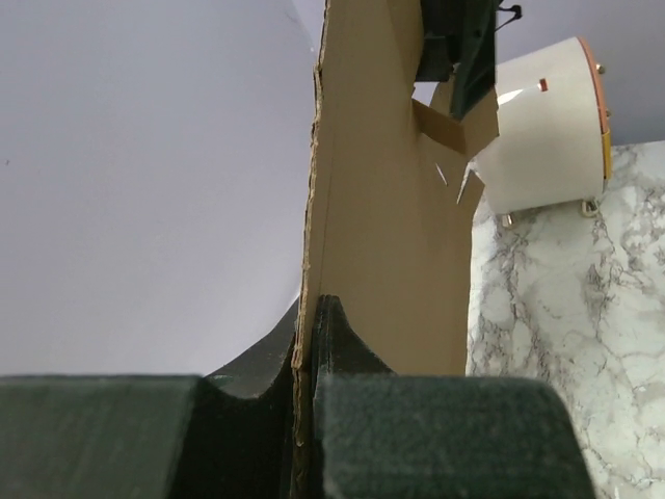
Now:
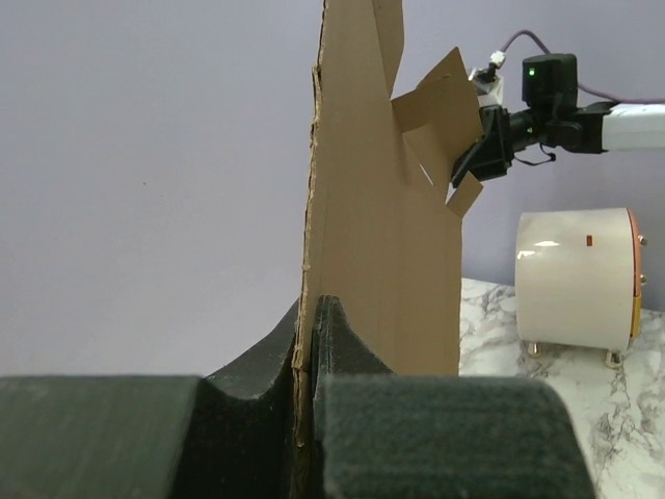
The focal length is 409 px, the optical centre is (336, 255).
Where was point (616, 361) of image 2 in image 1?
[593, 208]
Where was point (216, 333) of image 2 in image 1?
[171, 305]
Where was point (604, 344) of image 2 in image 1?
[578, 195]
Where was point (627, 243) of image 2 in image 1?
[584, 77]
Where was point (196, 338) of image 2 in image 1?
[150, 317]
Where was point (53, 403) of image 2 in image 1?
on the gripper
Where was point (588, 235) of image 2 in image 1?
[541, 79]
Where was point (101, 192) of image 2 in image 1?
out of view
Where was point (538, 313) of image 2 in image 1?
[505, 182]
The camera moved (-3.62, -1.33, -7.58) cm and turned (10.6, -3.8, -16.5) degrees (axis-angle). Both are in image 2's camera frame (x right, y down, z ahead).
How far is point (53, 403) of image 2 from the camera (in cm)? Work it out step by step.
Same point in image 1: it moves with the camera, so can't triangulate
Estimated depth ≈ 3.2 cm
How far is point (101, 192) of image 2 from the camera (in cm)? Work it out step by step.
Same point in image 1: out of view, so can't triangulate
Estimated depth ≈ 53.3 cm
